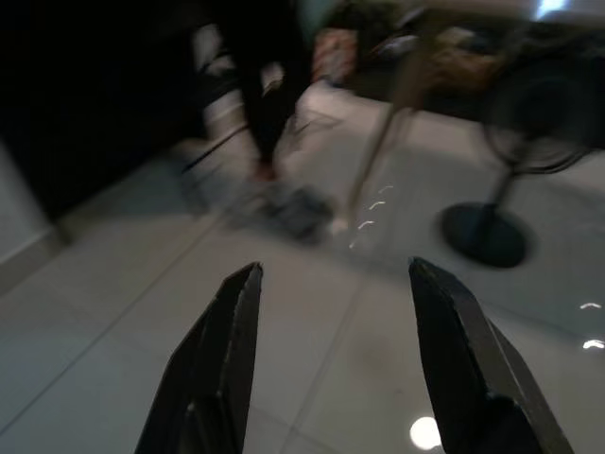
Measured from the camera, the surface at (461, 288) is 0.090 m away.
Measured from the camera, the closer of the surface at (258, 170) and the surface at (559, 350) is the surface at (559, 350).
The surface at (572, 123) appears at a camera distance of 0.963 m.
